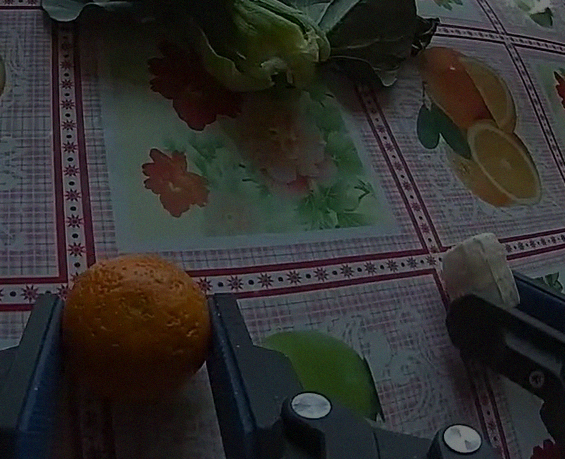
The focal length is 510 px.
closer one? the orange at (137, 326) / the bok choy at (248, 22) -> orange
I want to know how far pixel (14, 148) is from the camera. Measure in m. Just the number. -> 0.142
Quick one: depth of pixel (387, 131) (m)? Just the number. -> 0.209
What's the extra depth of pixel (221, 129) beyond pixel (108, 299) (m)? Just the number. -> 0.075
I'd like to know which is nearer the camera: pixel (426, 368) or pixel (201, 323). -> pixel (201, 323)
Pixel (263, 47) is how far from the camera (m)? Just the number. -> 0.168
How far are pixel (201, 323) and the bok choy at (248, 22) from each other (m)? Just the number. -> 0.109
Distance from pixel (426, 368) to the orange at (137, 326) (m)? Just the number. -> 0.099
